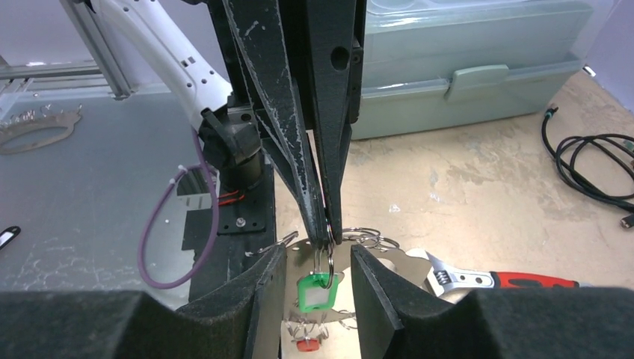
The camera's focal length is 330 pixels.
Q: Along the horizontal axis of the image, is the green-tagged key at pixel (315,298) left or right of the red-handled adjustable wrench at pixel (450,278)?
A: left
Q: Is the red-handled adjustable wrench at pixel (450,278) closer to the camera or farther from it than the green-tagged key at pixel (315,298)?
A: farther
